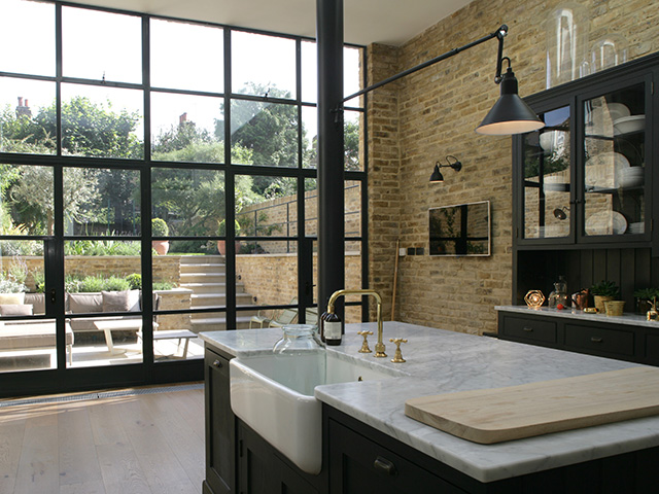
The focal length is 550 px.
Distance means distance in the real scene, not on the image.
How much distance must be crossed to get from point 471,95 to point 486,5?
83 centimetres

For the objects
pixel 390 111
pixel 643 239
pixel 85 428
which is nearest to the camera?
pixel 643 239

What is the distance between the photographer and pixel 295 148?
6.24 m

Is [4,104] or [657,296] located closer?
[657,296]

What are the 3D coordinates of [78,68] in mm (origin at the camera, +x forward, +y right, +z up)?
(5449, -2470, 1760)

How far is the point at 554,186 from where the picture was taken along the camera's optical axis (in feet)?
13.3

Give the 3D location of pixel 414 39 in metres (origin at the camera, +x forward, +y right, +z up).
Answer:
(6.32, 0.97, 2.37)

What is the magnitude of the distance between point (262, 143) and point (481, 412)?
517 cm

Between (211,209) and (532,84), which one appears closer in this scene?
(532,84)

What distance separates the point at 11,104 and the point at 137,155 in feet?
3.92

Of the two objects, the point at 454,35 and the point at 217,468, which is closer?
the point at 217,468

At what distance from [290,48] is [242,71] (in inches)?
25.8

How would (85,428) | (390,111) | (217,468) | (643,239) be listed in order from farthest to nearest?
(390,111) → (85,428) → (643,239) → (217,468)

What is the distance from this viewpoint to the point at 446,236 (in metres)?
5.69

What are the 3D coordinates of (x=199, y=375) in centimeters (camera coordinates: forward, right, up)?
(582, -137, -135)

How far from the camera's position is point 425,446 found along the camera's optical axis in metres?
1.17

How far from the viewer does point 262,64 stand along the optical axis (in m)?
6.14

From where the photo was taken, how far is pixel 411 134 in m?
6.36

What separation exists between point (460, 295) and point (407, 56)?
2.91m

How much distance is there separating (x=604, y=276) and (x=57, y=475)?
391 cm

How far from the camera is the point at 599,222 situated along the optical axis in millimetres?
3699

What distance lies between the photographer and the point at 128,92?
5.62m

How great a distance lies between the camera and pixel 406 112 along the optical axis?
21.2ft
